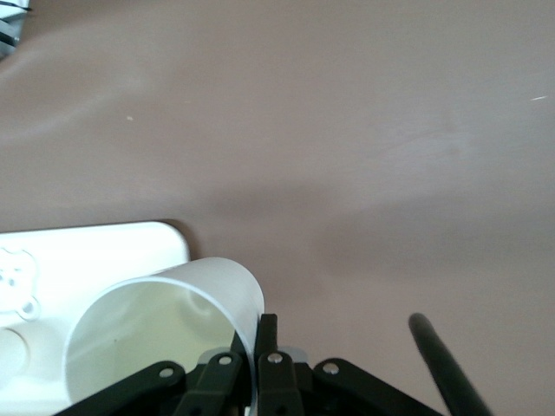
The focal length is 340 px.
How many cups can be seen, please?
One cup
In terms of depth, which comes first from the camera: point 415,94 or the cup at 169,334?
the cup at 169,334
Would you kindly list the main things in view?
White cup, white object with bear design, black gripper, brownish-beige surface
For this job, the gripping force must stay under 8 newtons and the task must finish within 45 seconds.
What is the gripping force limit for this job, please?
Under 8 newtons
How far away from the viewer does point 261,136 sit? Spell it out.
thirty-three centimetres
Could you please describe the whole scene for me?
A black gripper is at the bottom of the view, holding or touching a white cup whose open end faces the camera. A white object with rounded corners and a faint bear design lies at the left. The surface behind them is plain, smooth and brownish-beige.
